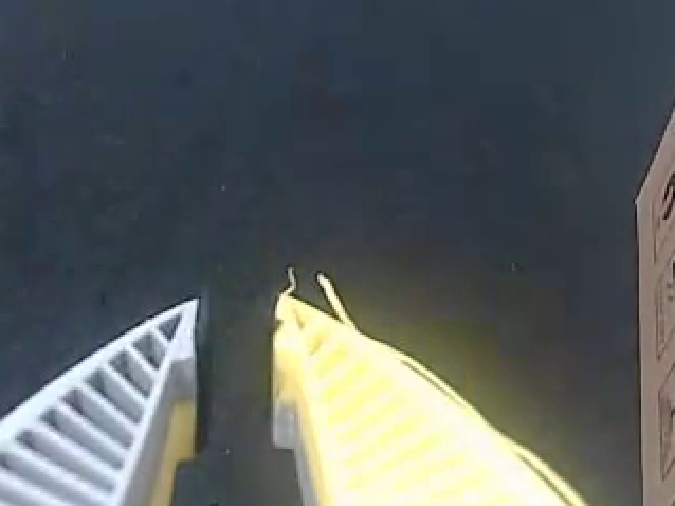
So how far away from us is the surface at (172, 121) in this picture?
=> It's roughly 29.4 cm from the lens.
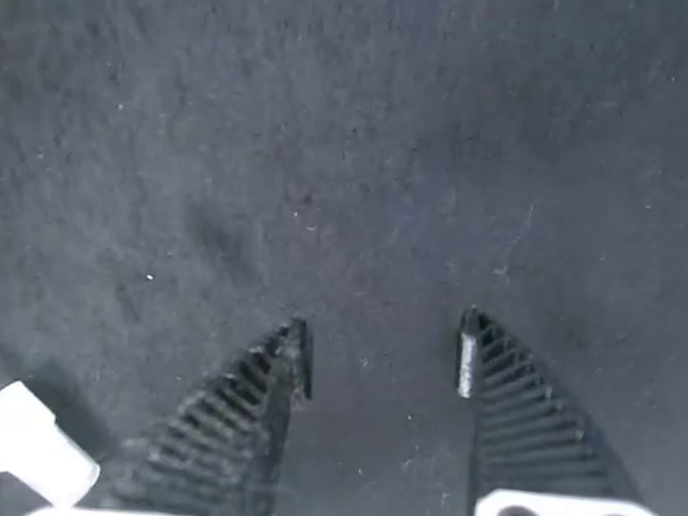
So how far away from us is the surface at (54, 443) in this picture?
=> It's roughly 19.2 cm from the lens.
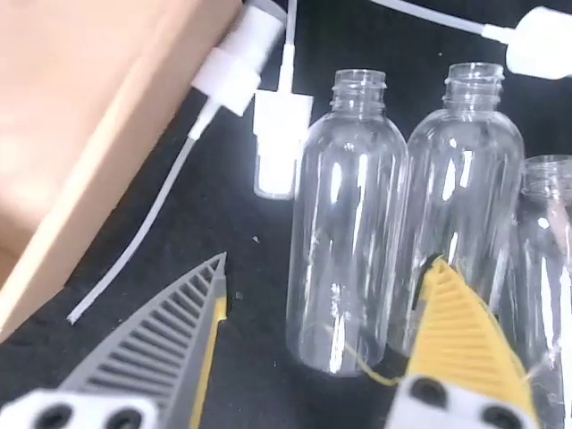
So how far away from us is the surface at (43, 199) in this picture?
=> It's roughly 19.4 cm from the lens.
